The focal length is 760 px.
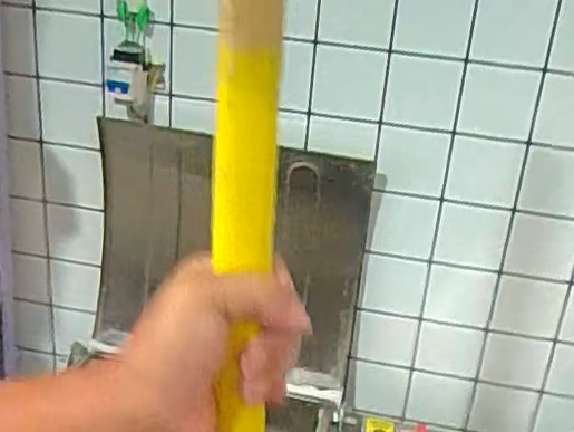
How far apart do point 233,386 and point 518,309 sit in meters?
0.841

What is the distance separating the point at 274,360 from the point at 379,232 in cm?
77.6

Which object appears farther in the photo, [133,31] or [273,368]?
[133,31]

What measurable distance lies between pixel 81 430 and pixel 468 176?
0.778 m

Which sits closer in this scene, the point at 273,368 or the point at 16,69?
the point at 273,368

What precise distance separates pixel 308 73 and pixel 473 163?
0.841ft

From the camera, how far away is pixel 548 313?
1.136 m

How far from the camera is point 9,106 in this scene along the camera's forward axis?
1.140 meters

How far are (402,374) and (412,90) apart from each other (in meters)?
0.451

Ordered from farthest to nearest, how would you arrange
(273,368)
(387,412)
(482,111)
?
1. (387,412)
2. (482,111)
3. (273,368)

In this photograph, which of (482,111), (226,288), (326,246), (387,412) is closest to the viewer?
(226,288)

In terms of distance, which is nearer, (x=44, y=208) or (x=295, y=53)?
(x=295, y=53)

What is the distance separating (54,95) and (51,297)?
1.197 ft

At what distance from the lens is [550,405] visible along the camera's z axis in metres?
1.206

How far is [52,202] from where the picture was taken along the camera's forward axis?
3.979 feet

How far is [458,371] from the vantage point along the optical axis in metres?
1.201

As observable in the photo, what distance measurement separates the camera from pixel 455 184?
1.069 m

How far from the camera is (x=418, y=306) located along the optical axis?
3.815 feet

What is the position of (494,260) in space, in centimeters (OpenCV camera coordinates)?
(30.8, 6.6, 112.6)

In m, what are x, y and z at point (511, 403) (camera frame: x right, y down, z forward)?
(0.357, 0.298, 1.215)

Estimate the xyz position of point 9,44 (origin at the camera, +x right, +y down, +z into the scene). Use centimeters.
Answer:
(-40.6, -25.1, 111.2)

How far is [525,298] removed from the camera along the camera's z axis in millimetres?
1131

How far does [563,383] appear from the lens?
1180 millimetres
